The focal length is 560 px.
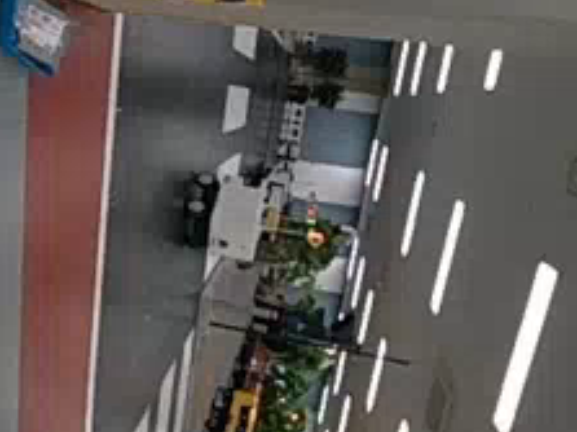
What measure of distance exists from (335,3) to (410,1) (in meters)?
0.22

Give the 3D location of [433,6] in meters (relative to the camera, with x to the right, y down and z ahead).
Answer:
(0.427, -0.634, 1.818)

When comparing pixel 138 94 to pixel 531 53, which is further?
pixel 138 94

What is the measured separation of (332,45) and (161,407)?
10888 mm

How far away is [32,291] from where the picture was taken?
7.473 ft

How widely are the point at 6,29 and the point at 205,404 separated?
7.37m

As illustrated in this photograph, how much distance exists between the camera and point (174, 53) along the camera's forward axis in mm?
3941

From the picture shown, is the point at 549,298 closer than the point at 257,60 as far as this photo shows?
Yes

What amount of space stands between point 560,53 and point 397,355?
21.008 feet

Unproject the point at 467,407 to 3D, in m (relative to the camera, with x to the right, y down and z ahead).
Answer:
(1.511, 1.659, 5.062)

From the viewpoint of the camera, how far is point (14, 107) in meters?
1.88

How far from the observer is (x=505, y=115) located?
18.158ft

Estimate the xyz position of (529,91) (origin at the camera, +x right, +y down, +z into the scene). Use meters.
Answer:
(1.932, -1.010, 5.008)

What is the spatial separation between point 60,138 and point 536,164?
3.62 meters

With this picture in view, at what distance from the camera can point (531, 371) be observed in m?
4.00

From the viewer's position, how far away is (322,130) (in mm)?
14582

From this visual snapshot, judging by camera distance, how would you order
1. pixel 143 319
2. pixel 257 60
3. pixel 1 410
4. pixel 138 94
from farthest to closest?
pixel 257 60, pixel 143 319, pixel 138 94, pixel 1 410

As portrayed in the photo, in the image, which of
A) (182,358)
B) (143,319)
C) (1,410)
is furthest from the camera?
(182,358)

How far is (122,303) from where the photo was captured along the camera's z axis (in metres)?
3.63

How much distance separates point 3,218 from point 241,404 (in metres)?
7.82

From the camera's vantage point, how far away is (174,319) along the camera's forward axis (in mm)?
5465

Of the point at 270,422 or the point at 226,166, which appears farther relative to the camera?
the point at 270,422

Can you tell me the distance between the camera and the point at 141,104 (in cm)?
336.3
